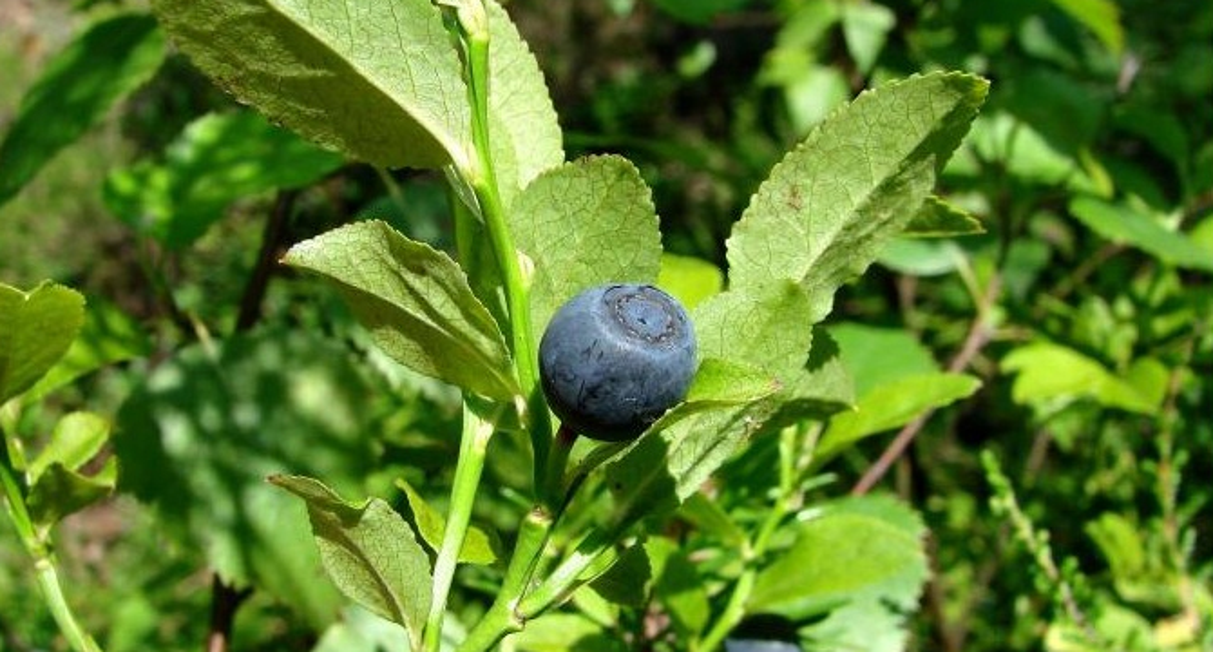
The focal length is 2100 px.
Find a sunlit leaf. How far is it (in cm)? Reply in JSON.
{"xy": [851, 185], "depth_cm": 10.1}
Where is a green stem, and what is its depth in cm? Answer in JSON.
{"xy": [504, 243], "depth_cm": 9.5}
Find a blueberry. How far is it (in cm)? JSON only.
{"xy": [616, 359], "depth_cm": 9.2}
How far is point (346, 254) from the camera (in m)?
0.092
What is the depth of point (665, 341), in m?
0.092
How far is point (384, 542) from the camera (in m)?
0.097
